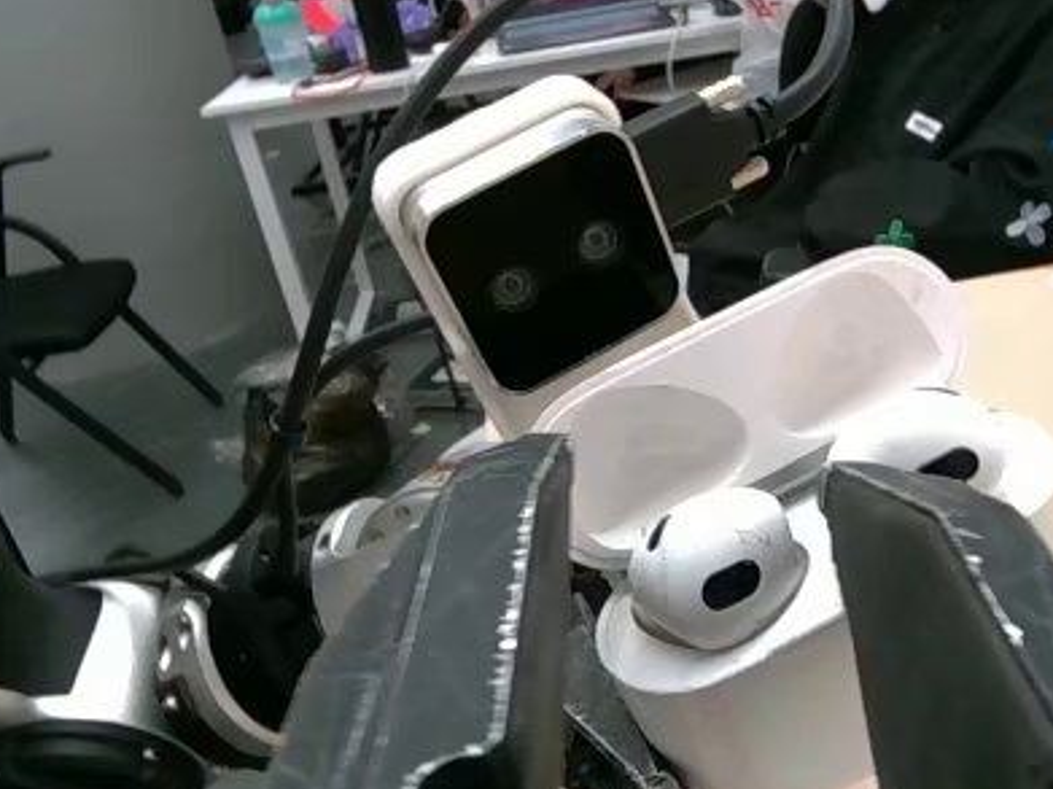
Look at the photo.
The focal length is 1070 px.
- Does the seated white earbud seen at (x=715, y=558) have a width larger than 9.7 mm?
- Yes.
- What depth would a depth sensor at the camera report for the seated white earbud seen at (x=715, y=558), in millimetres? A rough figure will do.
- About 130 mm.
